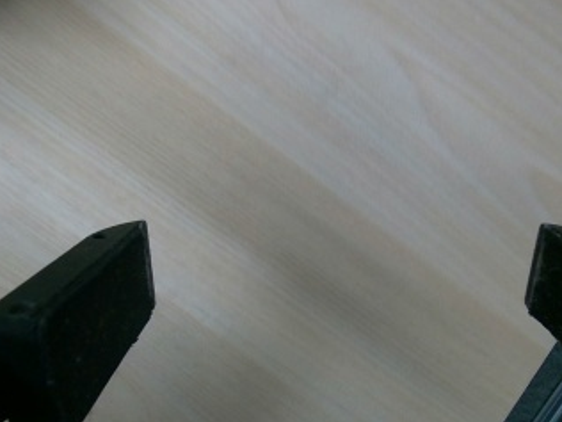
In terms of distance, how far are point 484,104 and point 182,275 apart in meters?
0.16

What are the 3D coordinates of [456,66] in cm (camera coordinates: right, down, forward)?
(8.2, -6.7, 17.5)

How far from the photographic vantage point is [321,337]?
0.17m

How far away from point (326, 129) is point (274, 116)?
2.4 cm

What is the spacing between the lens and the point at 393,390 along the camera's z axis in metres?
0.17

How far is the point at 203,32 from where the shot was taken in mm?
174

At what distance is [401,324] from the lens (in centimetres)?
17.4

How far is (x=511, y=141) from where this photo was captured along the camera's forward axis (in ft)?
0.58

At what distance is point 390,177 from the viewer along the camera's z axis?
17.5cm

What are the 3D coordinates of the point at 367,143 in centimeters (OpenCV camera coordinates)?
(4.0, -3.1, 17.5)

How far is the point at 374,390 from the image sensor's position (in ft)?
0.57

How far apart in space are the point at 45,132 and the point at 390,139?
0.15 metres

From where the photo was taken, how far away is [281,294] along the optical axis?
6.84 inches

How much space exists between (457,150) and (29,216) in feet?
0.63

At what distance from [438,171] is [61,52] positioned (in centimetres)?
17.6

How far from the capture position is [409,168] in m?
0.17

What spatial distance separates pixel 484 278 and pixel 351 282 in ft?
0.21

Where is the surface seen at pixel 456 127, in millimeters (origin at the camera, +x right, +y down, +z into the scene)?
(82, -39, 175)
